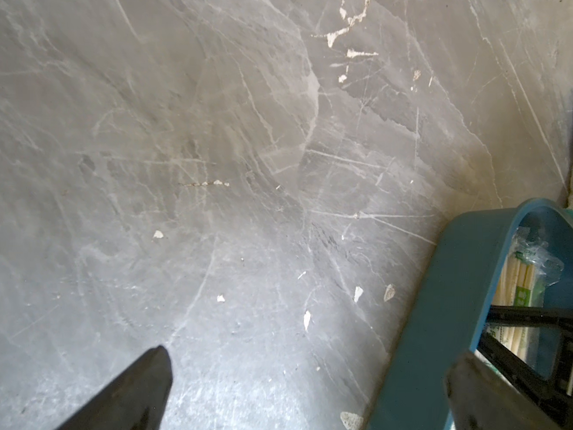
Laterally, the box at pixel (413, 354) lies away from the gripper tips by 3.1 in to the right.
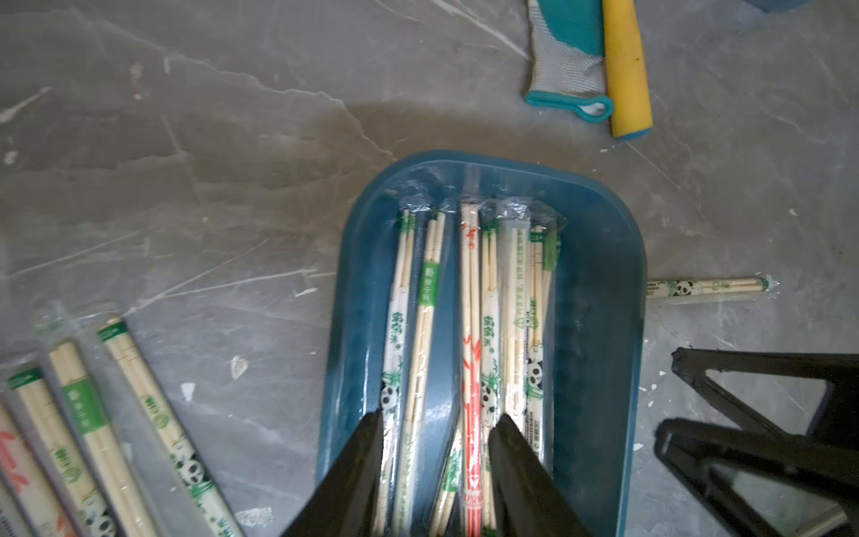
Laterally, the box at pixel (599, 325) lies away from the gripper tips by 4.1 in to the right.
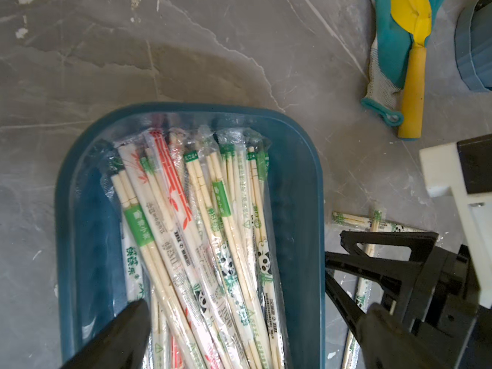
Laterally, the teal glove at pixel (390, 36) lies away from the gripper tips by 6.4 in to the right.
